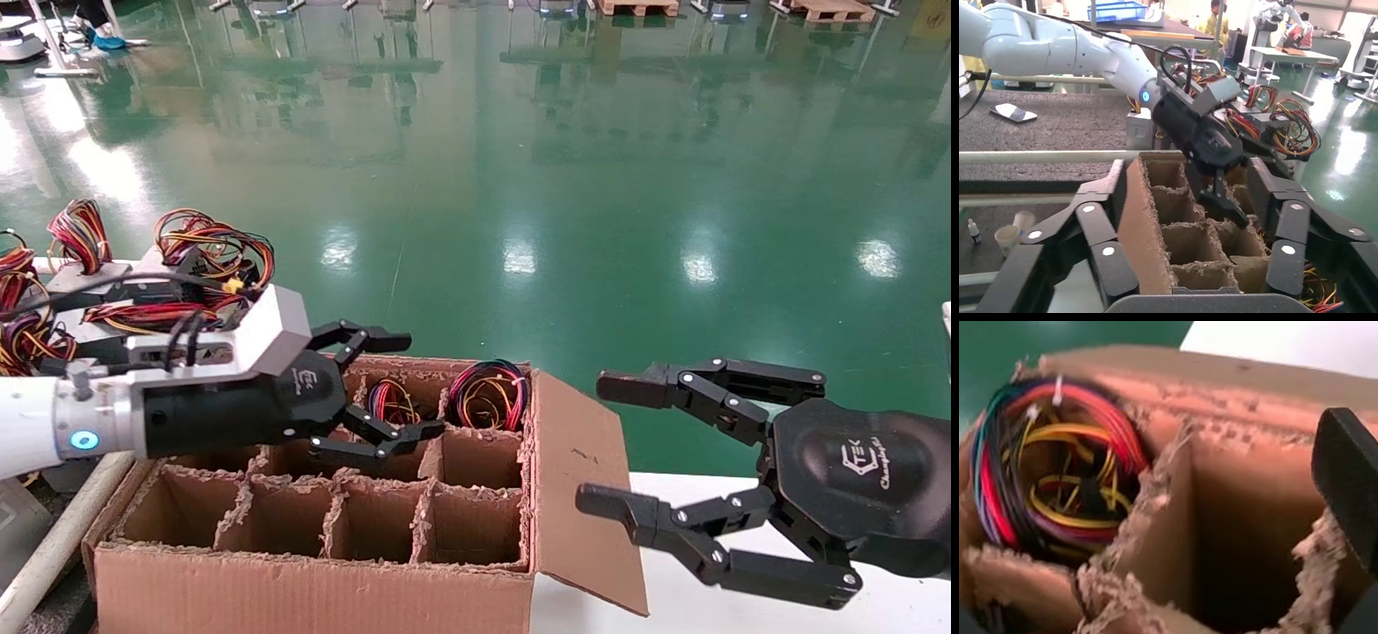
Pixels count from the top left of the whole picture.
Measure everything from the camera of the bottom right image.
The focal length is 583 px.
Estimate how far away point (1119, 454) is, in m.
0.303
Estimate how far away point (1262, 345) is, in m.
0.726
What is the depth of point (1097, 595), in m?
0.228
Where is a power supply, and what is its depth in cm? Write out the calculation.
Pixel: (1054, 469)
Edge pixels: (1017, 550), (1090, 382)
Size in pixels = √((1090 − 1017)² + (550 − 382)²) = 183 px
Actual size ≈ 9.4 cm
Depth = focal length × actual size / size in pixels = 583 × 9.4 / 183 = 29.9 cm
